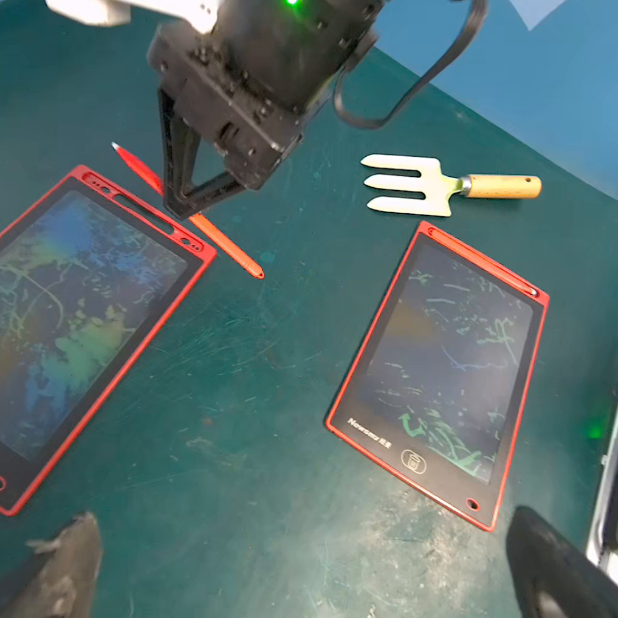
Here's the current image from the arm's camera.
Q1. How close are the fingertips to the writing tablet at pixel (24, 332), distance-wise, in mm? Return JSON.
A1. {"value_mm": 278}

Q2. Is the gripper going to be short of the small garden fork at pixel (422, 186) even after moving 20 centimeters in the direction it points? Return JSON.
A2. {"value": true}

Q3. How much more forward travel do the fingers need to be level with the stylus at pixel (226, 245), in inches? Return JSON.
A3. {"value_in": 10.5}

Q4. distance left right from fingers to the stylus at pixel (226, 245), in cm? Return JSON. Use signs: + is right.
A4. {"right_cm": -6.5}

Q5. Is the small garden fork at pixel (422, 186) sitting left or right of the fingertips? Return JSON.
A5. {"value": "right"}

